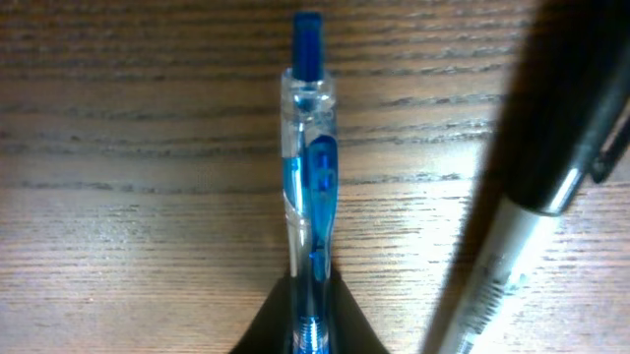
Prompt: Is distance camera to pixel (419, 303) smaller than 20 centimeters?
Response: yes

Prompt: Estimate how far pixel (559, 165) lies from pixel (561, 291) in the physical scene.
Response: 5 centimeters

Prompt: If you stretched a string from pixel (512, 149) straight to pixel (486, 63), how long would it be?
Response: 2 centimeters

Prompt: Which object, pixel (559, 165) or pixel (561, 291), has more distance to the camera?
Response: pixel (561, 291)

Prompt: Report the depth value at pixel (501, 103).
Response: 7 centimeters

Prompt: How far does pixel (512, 149) lie from the point of view of this shot?
Response: 7 centimeters

Prompt: For this image, determine the depth of pixel (486, 63).
Response: 7 centimeters

Prompt: Is pixel (518, 252) less than 5 centimeters out from the lens?
Response: no

